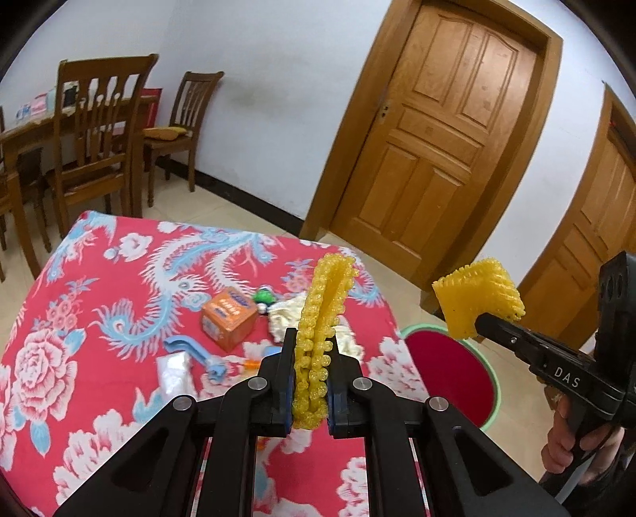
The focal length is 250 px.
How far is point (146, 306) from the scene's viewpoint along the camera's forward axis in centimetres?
25.0

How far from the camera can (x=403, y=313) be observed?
4.327 feet

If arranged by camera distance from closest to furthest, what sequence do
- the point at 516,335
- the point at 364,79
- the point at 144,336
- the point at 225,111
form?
the point at 516,335 → the point at 144,336 → the point at 364,79 → the point at 225,111

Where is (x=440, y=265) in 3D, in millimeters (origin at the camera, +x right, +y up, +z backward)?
(823, 43, -1427)

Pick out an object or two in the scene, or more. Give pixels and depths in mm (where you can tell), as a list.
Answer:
- door (437, 147): 1176 mm
- red flowered tablecloth (99, 318)
- green toy (265, 296): 311 mm
- clear wrapper (172, 374)
- yellow foam fruit net (324, 310)
- orange box (226, 318): 231 mm

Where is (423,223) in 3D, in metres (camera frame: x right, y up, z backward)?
(0.698, 0.307, -1.413)

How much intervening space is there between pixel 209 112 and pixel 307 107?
0.789m

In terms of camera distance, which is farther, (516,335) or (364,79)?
(364,79)

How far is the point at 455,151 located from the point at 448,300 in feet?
4.562

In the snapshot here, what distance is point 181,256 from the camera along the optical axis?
336mm

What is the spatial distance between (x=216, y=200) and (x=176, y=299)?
1.564 metres

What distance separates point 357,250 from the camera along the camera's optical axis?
1.672 metres

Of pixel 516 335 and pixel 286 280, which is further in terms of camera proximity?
pixel 286 280

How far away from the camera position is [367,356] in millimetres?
307

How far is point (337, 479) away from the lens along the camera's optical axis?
172mm

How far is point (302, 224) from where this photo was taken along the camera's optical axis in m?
1.525

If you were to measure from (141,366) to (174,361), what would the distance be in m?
0.052

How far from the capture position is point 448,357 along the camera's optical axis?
452 millimetres
